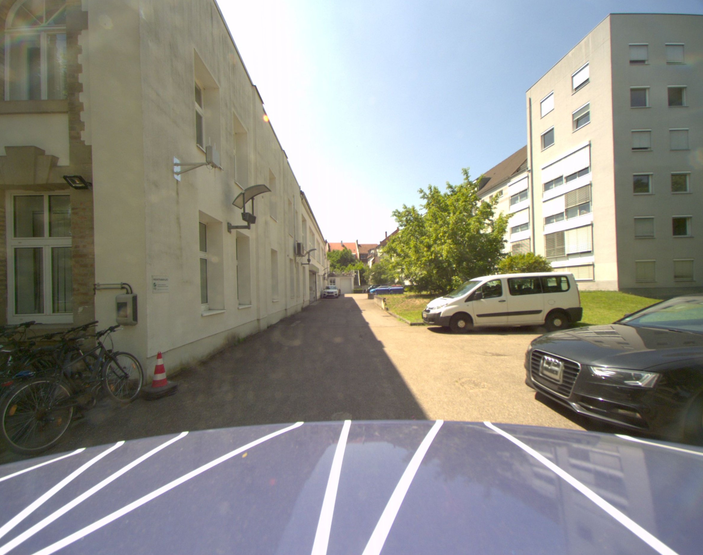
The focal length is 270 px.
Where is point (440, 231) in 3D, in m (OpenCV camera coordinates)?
(5.40, -2.77, 16.86)

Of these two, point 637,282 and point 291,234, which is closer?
point 291,234

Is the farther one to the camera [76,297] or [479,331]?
[479,331]

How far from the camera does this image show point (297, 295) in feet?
56.7

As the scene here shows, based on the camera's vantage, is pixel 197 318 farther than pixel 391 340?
No

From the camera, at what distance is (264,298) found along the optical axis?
33.1ft

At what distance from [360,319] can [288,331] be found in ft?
14.8

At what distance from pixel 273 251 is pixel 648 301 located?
70.6 ft

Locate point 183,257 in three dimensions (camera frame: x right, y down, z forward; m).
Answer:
(-3.28, -0.39, 5.26)

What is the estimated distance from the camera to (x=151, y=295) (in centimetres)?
435

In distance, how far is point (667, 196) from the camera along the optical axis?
19.6 m

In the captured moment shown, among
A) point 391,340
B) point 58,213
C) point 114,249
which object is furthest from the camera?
point 391,340

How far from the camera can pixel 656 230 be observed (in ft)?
64.0

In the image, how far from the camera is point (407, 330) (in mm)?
10273

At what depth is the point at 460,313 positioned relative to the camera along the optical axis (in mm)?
8680

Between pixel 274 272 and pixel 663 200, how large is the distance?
2692 centimetres

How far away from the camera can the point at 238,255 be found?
8831mm

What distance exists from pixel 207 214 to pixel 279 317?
7.29 m

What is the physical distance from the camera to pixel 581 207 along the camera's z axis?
2234cm

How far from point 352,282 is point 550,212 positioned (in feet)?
133

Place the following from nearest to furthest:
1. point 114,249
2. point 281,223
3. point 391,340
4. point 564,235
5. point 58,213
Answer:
point 114,249 → point 58,213 → point 391,340 → point 281,223 → point 564,235

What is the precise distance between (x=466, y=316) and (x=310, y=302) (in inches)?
701

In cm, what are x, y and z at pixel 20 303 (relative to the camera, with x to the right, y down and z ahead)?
(-584, 47, 469)
